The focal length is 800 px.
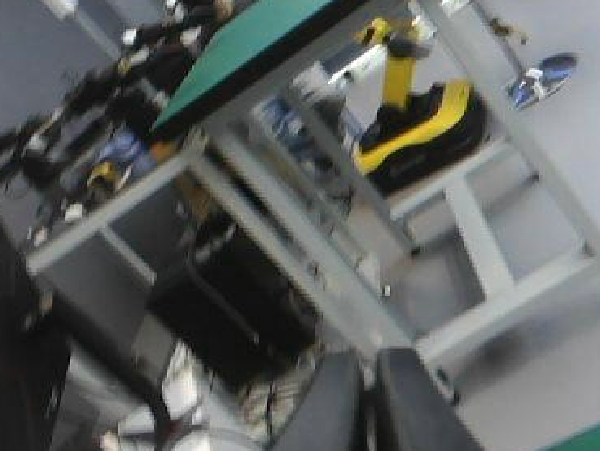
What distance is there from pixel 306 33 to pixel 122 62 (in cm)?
65.5

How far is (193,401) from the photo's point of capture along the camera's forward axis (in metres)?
1.71

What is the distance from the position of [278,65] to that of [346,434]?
1.47 m

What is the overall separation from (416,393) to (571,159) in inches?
84.20

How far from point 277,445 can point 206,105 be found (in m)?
1.50

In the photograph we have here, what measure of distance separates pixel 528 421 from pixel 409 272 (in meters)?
0.86

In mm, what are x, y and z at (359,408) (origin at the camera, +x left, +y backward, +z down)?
(-8, -101, 23)

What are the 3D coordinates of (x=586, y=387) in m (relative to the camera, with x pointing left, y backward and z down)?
(-0.519, -1.433, 0.294)

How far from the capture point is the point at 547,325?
1621mm

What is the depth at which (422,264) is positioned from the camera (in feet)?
7.46

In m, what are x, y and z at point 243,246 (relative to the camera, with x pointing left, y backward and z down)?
(0.153, -2.192, 0.057)

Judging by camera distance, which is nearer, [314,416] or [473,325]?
[314,416]

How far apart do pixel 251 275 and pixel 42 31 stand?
90.65 inches

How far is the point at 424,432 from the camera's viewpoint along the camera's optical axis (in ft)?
0.30

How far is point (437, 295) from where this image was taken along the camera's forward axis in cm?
209.1

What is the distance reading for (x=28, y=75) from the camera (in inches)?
143.65

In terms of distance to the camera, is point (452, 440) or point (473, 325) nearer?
point (452, 440)

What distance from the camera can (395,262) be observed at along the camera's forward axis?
239.8cm

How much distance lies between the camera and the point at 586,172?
200.4 centimetres

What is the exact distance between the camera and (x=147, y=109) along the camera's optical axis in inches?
79.09
